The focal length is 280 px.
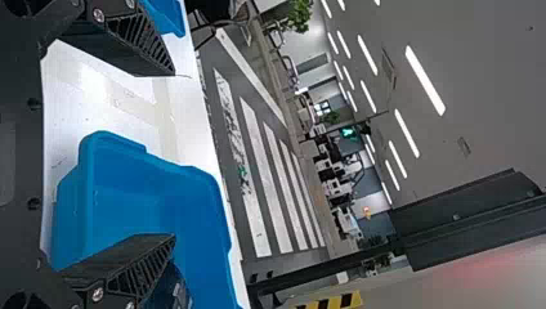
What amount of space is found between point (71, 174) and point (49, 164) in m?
0.037

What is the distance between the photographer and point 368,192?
33.040ft

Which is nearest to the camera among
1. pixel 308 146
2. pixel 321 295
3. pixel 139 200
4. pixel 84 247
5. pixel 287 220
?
pixel 84 247

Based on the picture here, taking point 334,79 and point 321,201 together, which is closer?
point 321,201

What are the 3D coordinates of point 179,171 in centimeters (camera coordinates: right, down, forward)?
(-13.7, 2.6, 39.2)

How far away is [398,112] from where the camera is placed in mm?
6244

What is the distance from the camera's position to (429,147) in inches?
210.17

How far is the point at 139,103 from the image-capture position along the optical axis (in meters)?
0.473

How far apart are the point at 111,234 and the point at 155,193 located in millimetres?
92

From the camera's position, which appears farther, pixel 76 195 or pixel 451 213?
pixel 451 213

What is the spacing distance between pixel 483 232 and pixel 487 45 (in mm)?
2200

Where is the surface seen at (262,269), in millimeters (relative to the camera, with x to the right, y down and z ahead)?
(-142, 1081, 2584)

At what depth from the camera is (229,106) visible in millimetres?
3449

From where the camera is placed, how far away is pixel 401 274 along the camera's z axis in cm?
222.9

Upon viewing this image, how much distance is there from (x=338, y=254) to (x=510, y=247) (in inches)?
191.71

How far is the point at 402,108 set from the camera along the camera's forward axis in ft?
19.503

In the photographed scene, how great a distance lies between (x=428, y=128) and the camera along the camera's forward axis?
16.438 ft

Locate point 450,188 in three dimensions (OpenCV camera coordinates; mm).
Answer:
(3165, 650, 5093)

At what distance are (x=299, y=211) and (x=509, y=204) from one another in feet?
12.397

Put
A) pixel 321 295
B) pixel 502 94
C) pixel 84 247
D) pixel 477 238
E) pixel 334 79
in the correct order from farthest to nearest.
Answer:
1. pixel 334 79
2. pixel 502 94
3. pixel 321 295
4. pixel 477 238
5. pixel 84 247

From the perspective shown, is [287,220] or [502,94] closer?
[502,94]

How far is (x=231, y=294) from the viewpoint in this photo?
39.6 centimetres

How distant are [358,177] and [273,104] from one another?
4.828 m
